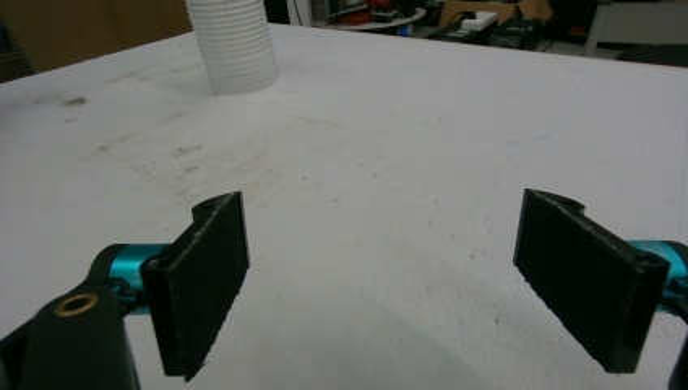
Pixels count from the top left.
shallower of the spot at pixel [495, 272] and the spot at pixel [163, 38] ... the spot at pixel [495, 272]
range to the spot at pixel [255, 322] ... 5.7 inches
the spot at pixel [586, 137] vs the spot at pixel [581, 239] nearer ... the spot at pixel [581, 239]
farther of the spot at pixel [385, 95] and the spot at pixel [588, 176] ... the spot at pixel [385, 95]
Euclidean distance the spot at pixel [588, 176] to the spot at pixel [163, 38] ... 76.7 inches
